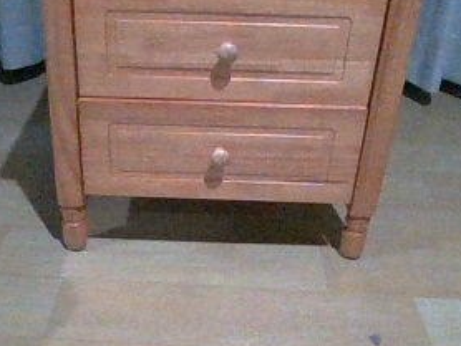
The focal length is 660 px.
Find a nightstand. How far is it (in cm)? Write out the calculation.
Location: (231, 20)
Edges: (47, 55), (405, 66)
Span in the image = sqrt((405 - 47)^2 + (66 - 55)^2) = 358 px
True span: about 43.3 cm
Distance = focal length * true span / span in the image = 660 * 43.3 / 358 = 79.8 cm
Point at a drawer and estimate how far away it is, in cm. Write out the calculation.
Location: (153, 38)
Edges: (76, 37), (376, 49)
Span in the image = sqrt((376 - 76)^2 + (49 - 37)^2) = 300 px
True span: about 36.2 cm
Distance = focal length * true span / span in the image = 660 * 36.2 / 300 = 79.6 cm
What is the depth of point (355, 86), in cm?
82.0
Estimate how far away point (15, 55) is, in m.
1.358
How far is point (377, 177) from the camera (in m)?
0.877
